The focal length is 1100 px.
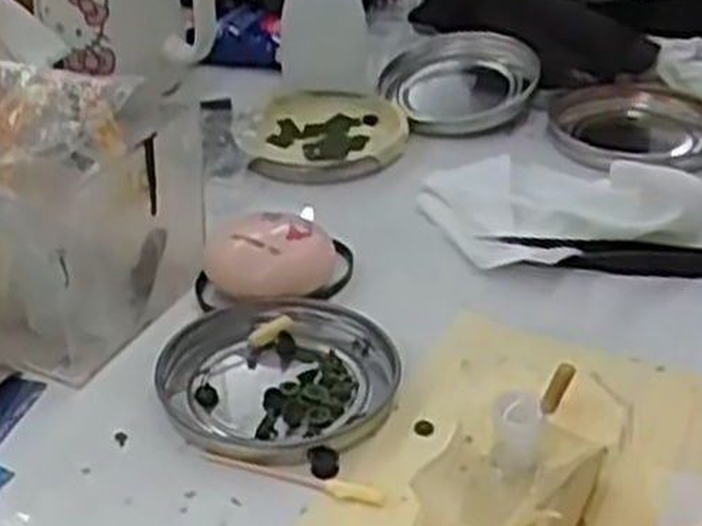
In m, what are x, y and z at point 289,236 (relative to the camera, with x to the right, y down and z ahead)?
(-0.023, -0.010, 0.409)

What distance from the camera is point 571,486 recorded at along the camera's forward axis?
29.1 centimetres

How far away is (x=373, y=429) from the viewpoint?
350mm

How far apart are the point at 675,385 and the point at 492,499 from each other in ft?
0.371

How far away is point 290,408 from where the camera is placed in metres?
0.356

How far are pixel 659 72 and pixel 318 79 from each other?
167mm

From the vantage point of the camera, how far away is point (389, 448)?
0.345 meters

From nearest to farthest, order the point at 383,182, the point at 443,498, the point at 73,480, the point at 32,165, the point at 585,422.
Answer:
1. the point at 443,498
2. the point at 585,422
3. the point at 73,480
4. the point at 32,165
5. the point at 383,182

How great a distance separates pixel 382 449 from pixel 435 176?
17.0cm

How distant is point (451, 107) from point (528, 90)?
10.8 centimetres

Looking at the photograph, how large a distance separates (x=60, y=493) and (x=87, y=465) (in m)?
0.013

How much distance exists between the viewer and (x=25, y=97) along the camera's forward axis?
41.6cm

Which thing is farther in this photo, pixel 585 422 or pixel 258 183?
pixel 258 183

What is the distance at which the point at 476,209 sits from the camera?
0.463m

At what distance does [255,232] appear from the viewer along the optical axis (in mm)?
407

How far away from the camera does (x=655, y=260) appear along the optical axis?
42.8 cm

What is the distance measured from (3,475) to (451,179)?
23.3 cm

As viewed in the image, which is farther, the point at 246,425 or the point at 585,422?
the point at 246,425

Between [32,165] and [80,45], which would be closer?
[32,165]

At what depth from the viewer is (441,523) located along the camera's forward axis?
26.7 centimetres

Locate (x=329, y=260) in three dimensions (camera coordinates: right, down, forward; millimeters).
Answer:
(-8, -1, 417)

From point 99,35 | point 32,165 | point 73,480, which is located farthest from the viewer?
point 99,35

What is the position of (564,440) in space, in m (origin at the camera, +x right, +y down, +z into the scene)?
(0.056, 0.047, 0.300)
